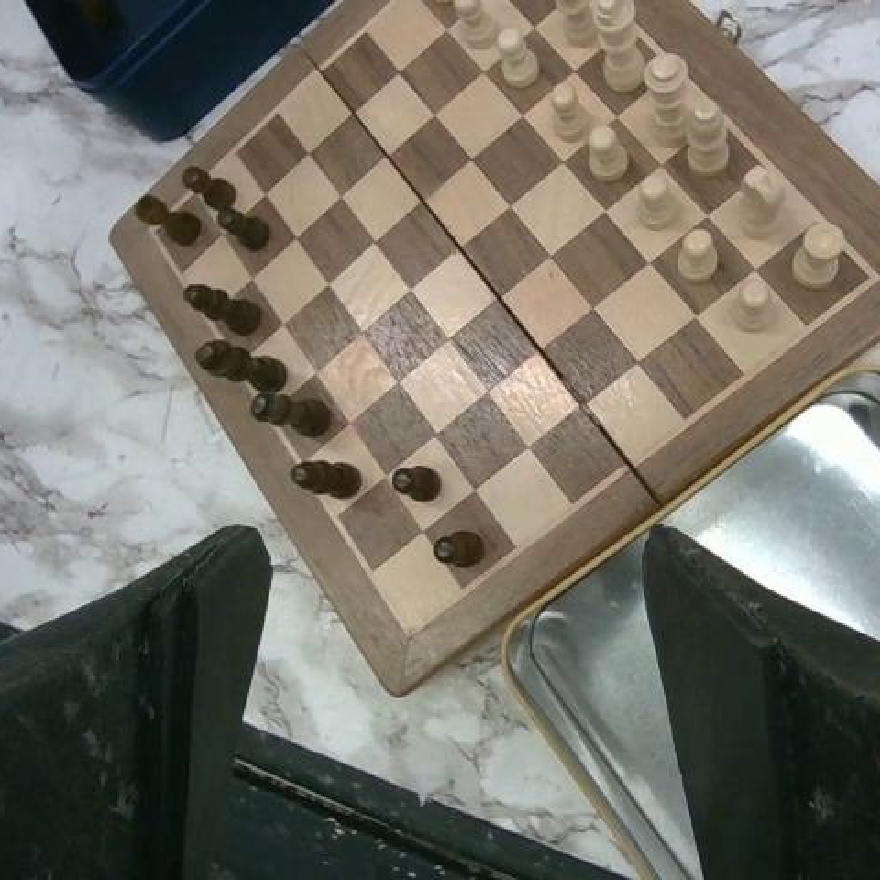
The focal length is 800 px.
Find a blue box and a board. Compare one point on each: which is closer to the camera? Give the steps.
Blue box: pixel (164, 55), depth ≈ 39.7 cm
Board: pixel (505, 340), depth ≈ 34.8 cm
Compare the depths: 34.8 < 39.7
Answer: board
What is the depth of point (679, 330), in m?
0.327
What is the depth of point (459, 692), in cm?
36.4
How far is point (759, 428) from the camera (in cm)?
31.8
